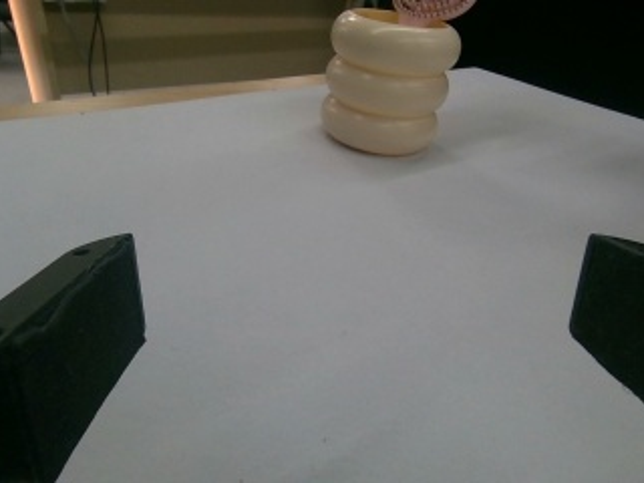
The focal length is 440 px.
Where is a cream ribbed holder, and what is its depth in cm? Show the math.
Location: (391, 63)
Endpoints: (327, 69), (445, 96)
Span in the image = √((445 - 327)² + (96 - 69)²) = 121 px
Actual span ≈ 9.7 cm
Distance from the camera = focal length × actual span / span in the image = 440 × 9.7 / 121 = 35.3 cm
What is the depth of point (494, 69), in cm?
82.6
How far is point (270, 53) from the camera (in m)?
1.649
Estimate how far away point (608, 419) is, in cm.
17.7
